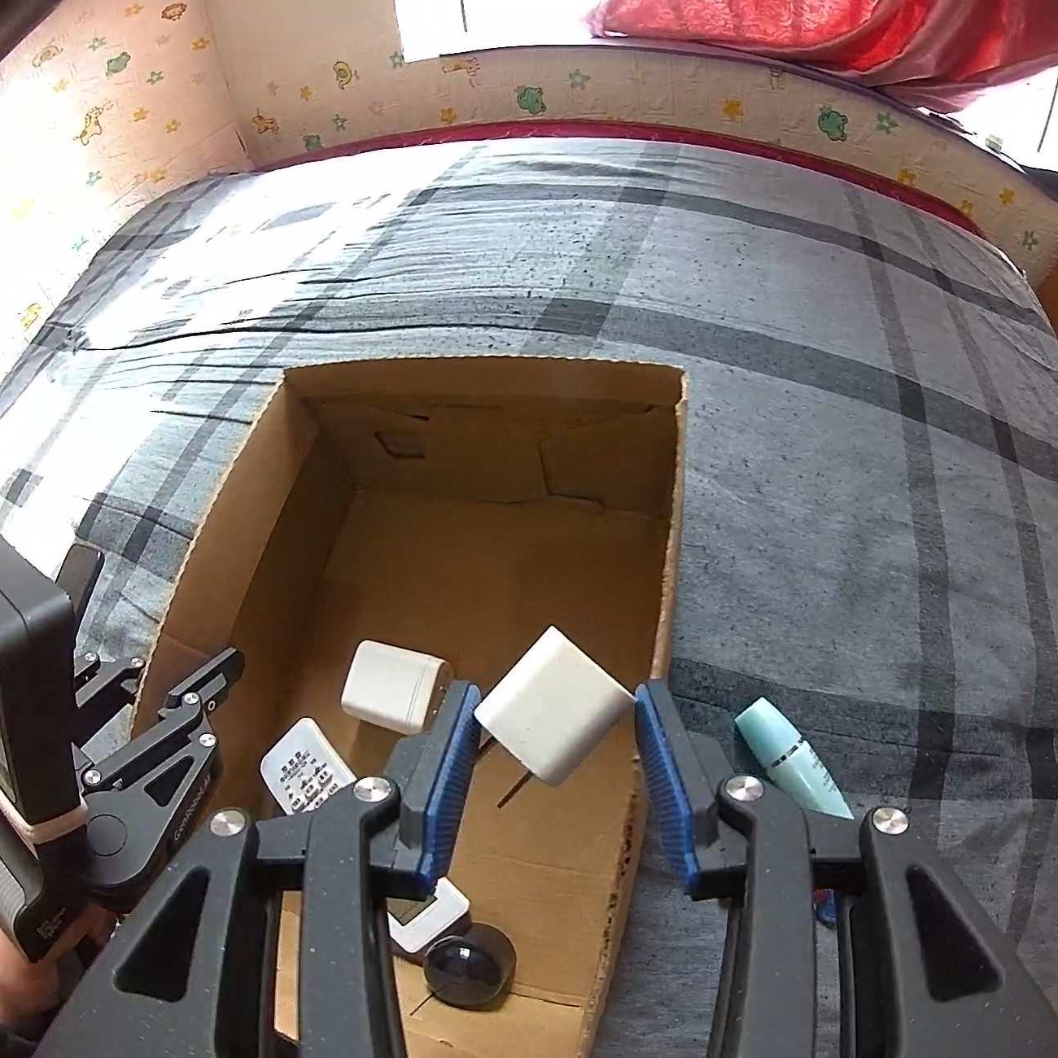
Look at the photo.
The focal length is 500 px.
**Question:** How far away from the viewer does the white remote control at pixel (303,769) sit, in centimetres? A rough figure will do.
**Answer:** Roughly 22 centimetres.

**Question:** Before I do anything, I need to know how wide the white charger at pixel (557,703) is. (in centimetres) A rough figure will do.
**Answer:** Roughly 3 centimetres.

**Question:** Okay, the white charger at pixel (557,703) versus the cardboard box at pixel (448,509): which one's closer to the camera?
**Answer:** The white charger.

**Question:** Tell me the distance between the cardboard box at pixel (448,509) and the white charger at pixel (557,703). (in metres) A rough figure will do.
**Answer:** Roughly 0.22 metres.

